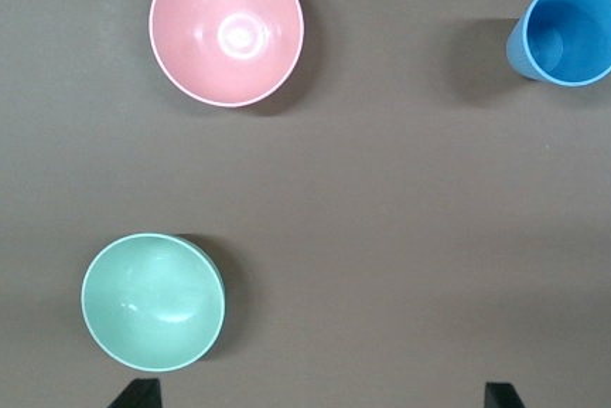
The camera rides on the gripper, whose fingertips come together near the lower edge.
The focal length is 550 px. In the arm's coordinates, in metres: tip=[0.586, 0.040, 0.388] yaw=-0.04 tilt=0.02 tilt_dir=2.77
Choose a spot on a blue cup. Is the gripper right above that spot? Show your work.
Blue cup: at (569, 40)
Spot straight below the gripper: (355, 211)
Error right in the picture ≈ 0.203 m
Error up in the picture ≈ 0.162 m
Picture right, in the arm's axes = (cos(yaw), sin(yaw)) = (cos(-0.04), sin(-0.04)) = (0.999, -0.040)
Picture up, in the arm's axes = (-sin(yaw), cos(yaw)) = (0.040, 0.999)
Move = error right × picture right + error up × picture up = 0.203 × (0.999, -0.040) + 0.162 × (0.040, 0.999) = (0.209, 0.154) m
Target = tip + move = (0.586, 0.040) + (0.209, 0.154) = (0.795, 0.194) m
Length of the move = √(0.209² + 0.154²) = 0.260 m
Lined up (within 0.02 m)? 0.260 ≥ 0.02, so no
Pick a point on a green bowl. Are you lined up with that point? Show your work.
Green bowl: at (152, 291)
Spot straight below the gripper: (355, 211)
Error right in the picture ≈ -0.211 m
Error up in the picture ≈ -0.080 m
Picture right, in the arm's axes = (cos(yaw), sin(yaw)) = (cos(-0.04), sin(-0.04)) = (0.999, -0.040)
Picture up, in the arm's axes = (-sin(yaw), cos(yaw)) = (0.040, 0.999)
Move = error right × picture right + error up × picture up = -0.211 × (0.999, -0.040) + (-0.080) × (0.040, 0.999) = (-0.214, -0.071) m
Target = tip + move = (0.586, 0.040) + (-0.214, -0.071) = (0.372, -0.031) m
Length of the move = √((-0.214)² + (-0.071)²) = 0.225 m
Lined up (within 0.02 m)? 0.225 ≥ 0.02, so no
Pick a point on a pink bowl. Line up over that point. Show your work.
Pink bowl: at (227, 21)
Spot straight below the gripper: (355, 211)
Error right in the picture ≈ -0.117 m
Error up in the picture ≈ 0.184 m
Picture right, in the arm's axes = (cos(yaw), sin(yaw)) = (cos(-0.04), sin(-0.04)) = (0.999, -0.040)
Picture up, in the arm's axes = (-sin(yaw), cos(yaw)) = (0.040, 0.999)
Move = error right × picture right + error up × picture up = -0.117 × (0.999, -0.040) + 0.184 × (0.040, 0.999) = (-0.110, 0.188) m
Target = tip + move = (0.586, 0.040) + (-0.110, 0.188) = (0.476, 0.228) m
Length of the move = √((-0.110)² + 0.188²) = 0.218 m
Lined up to begin with (within 0.02 m)? 0.218 ≥ 0.02, so no
